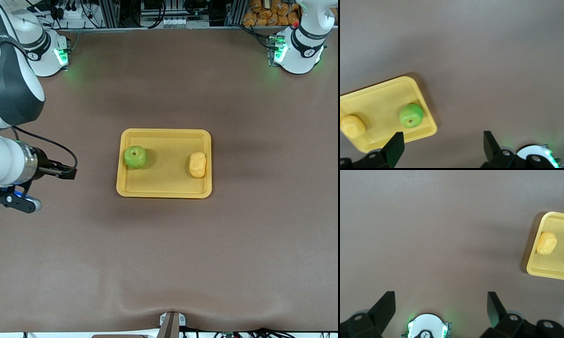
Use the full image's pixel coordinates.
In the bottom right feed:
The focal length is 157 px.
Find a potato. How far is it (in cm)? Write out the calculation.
Position in the image: (546, 243)
Opposite edges: (543, 255), (550, 232)
Size in pixels = √((550 - 543)² + (255 - 232)²) = 24 px
Real size ≈ 9.1 cm
Depth = focal length × real size / size in pixels = 157 × 9.1 / 24 = 59.5 cm
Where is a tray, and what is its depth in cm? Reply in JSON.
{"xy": [559, 271], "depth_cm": 66.7}
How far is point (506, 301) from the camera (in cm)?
70.6
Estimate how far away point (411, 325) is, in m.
0.717
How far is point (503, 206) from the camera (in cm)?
59.5
